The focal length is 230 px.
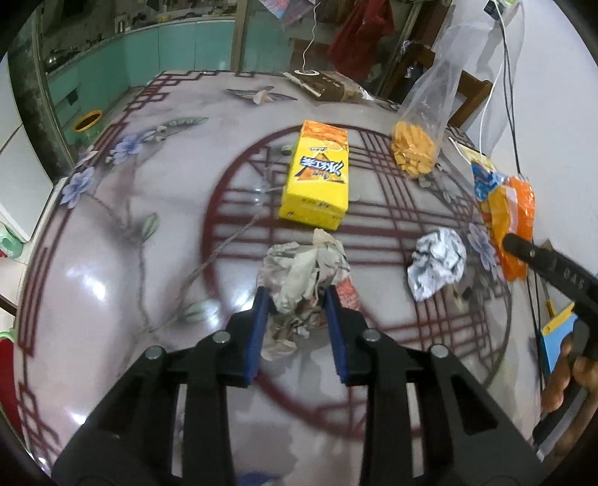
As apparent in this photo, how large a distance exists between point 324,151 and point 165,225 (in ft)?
0.570

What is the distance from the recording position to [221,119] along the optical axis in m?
0.293

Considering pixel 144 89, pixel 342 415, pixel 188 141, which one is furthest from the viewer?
pixel 144 89

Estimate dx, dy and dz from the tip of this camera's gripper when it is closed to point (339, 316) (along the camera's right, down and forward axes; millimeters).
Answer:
(18, -1, -41)

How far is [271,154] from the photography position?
266 millimetres

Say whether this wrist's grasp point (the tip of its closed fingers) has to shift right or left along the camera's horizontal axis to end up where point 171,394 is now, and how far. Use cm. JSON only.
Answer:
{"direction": "left", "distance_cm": 4.0}

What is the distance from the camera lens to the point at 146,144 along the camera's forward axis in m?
0.240

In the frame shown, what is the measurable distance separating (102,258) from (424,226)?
35.4 cm

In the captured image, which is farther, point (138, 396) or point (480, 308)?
point (480, 308)

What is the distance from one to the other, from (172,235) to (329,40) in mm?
944

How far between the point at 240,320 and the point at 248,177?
183 millimetres

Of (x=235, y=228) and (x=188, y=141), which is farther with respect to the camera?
(x=188, y=141)

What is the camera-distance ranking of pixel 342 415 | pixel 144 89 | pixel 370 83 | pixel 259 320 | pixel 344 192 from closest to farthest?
pixel 259 320 → pixel 342 415 → pixel 344 192 → pixel 144 89 → pixel 370 83

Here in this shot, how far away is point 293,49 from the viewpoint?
768mm

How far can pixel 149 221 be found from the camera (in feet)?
0.610

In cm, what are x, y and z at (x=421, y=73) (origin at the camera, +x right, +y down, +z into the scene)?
(47.6, -62.2, 63.1)

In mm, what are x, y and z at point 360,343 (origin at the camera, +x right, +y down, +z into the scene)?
(22, 38, 72)

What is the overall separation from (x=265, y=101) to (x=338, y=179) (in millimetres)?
242

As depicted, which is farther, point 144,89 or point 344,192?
point 144,89

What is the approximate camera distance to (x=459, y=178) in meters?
0.354

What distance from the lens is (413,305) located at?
194 mm

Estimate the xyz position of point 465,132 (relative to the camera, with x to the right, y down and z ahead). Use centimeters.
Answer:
(53.5, -32.6, 53.5)

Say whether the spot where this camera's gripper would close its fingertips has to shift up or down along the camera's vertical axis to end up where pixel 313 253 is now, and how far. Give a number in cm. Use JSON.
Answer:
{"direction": "up", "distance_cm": 2.5}

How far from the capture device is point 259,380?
0.454 feet

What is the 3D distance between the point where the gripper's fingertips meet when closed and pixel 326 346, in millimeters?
64

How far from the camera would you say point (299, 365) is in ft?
0.492

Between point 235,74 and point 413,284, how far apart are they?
513 mm
